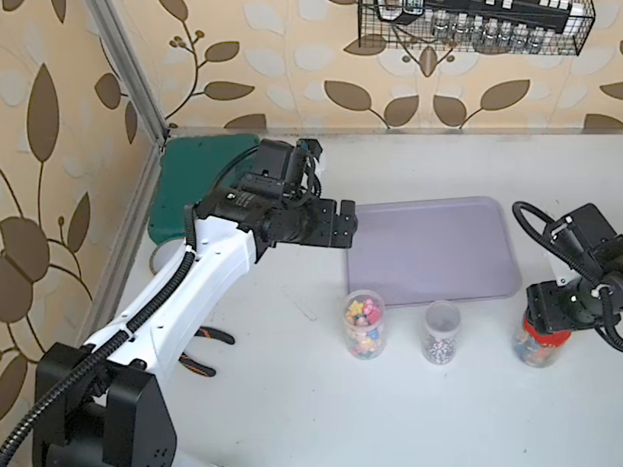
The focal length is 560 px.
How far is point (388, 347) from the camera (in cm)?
92.3
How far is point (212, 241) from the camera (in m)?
0.553
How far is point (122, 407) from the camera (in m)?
0.418
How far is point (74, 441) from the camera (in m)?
0.448
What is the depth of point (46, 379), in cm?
43.0
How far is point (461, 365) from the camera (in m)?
0.906
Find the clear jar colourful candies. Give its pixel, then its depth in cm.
(364, 310), 86.6 cm
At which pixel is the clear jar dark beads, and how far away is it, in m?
(441, 323), 0.865 m
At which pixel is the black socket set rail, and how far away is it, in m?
(468, 9), 0.873 m
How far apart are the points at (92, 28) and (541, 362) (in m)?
0.977
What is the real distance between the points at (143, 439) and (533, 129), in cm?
102.3
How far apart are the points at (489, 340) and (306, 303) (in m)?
0.317
